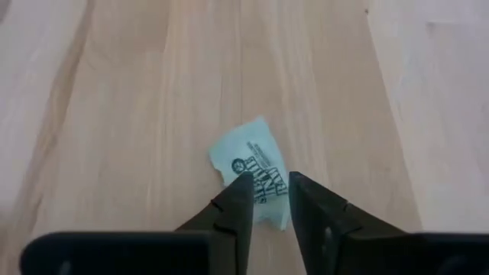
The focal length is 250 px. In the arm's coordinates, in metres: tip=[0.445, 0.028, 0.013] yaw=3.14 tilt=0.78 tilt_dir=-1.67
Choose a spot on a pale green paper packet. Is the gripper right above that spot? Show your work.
Pale green paper packet: pixel (245, 151)
Spot straight below the gripper: (266, 188)
Gap right in the image ≈ -0.010 m
Gap up in the image ≈ 0.019 m
Image right, in the arm's axes = (cos(yaw), sin(yaw)) = (cos(3.14), sin(3.14)) = (-1.000, 0.002)
Image up, in the arm's axes = (-sin(yaw), cos(yaw)) = (-0.002, -1.000)
Move = gap right × image right + gap up × image up = -0.010 × (-1.000, 0.002) + 0.019 × (-0.002, -1.000) = (0.010, -0.019) m
New position = tip + move = (0.445, 0.028) + (0.010, -0.019) = (0.455, 0.009) m
Length of the move = √(0.010² + (-0.019)²) = 0.021 m
Lined up (within 0.02 m)? 0.021 ≥ 0.02, so no
